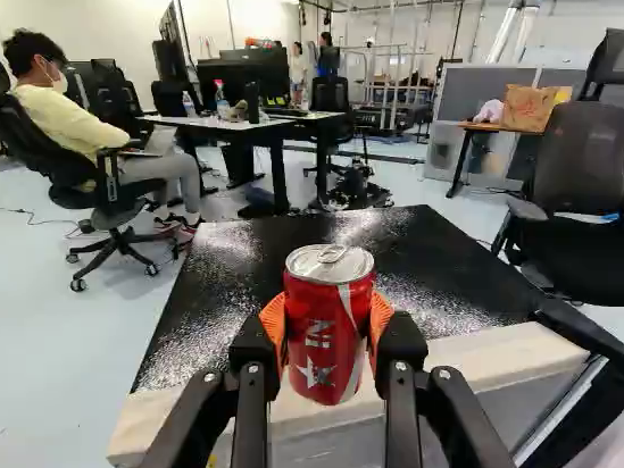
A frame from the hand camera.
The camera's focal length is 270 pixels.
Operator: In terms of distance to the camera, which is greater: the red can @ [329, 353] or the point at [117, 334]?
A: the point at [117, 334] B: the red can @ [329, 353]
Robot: A
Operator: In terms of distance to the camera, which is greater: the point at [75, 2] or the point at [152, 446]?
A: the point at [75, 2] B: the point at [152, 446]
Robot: A
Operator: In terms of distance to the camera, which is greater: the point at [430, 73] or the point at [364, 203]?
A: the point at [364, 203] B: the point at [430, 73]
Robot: B
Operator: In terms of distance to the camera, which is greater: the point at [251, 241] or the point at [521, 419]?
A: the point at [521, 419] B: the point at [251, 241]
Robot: B
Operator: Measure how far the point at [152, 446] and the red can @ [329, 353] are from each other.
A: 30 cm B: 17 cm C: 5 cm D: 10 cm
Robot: D
